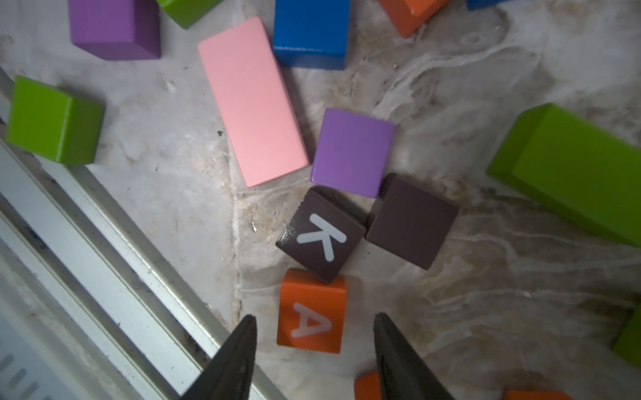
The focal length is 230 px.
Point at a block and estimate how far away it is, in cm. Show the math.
Position in the image: (241, 68)
Endpoints: (220, 113), (285, 90)
Size in the image = √((285 − 220)² + (113 − 90)²) = 69 px
Physical size ≈ 2.9 cm
Depth = focal length × physical size ÷ size in the image = 230 × 2.9 ÷ 69 = 9.7 cm
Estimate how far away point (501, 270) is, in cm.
10.7
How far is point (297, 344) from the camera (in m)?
0.104
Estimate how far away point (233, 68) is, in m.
0.092
